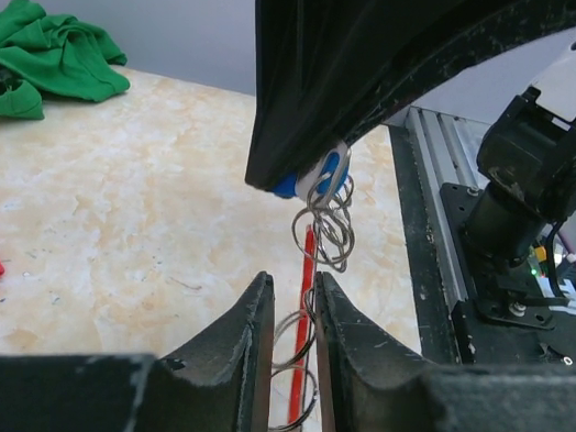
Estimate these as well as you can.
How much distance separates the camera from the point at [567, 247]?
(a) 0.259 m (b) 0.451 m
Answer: (b)
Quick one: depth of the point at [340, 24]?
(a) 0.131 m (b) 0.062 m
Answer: (a)
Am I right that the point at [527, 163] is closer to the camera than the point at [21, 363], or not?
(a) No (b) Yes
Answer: (a)
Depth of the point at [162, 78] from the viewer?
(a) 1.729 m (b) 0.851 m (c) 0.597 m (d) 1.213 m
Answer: (c)
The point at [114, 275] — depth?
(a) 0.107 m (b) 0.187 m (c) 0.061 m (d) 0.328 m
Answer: (d)
